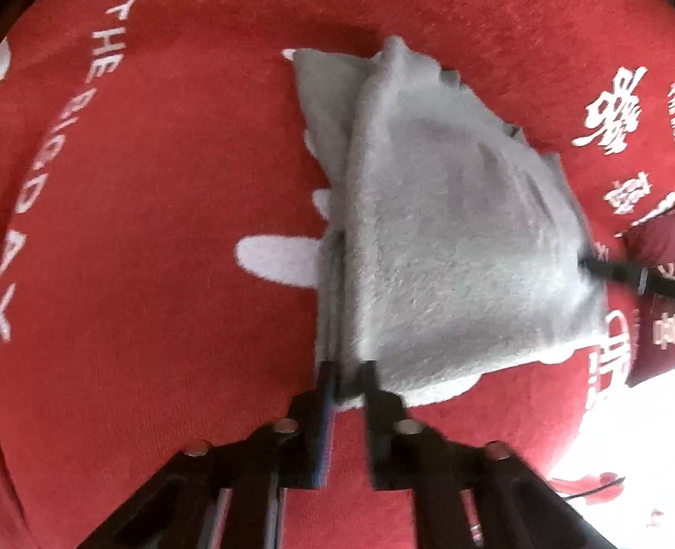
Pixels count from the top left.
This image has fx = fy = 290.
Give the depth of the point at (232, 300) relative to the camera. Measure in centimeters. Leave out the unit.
13.4

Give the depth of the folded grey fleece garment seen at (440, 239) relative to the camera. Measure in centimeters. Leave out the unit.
17.6

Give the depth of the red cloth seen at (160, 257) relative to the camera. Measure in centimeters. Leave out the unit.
12.7

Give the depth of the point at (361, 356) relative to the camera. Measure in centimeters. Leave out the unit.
13.7

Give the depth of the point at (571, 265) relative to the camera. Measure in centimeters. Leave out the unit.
25.0

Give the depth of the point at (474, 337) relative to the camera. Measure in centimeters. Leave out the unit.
17.2

